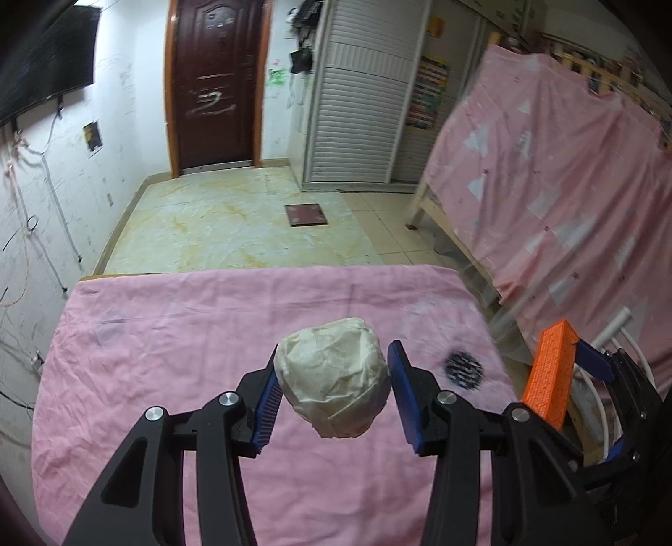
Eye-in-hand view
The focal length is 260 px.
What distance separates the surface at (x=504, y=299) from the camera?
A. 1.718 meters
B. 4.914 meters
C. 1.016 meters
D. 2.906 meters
C. 1.016 meters
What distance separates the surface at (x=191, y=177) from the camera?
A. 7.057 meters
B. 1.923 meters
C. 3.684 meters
B. 1.923 meters
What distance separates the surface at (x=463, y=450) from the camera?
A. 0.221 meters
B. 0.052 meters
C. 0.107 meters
B. 0.052 meters
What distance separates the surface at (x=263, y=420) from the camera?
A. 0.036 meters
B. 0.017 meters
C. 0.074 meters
C. 0.074 meters
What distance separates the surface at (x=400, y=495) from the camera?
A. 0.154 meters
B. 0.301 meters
A. 0.154 meters
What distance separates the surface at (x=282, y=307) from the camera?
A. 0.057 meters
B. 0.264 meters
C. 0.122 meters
B. 0.264 meters
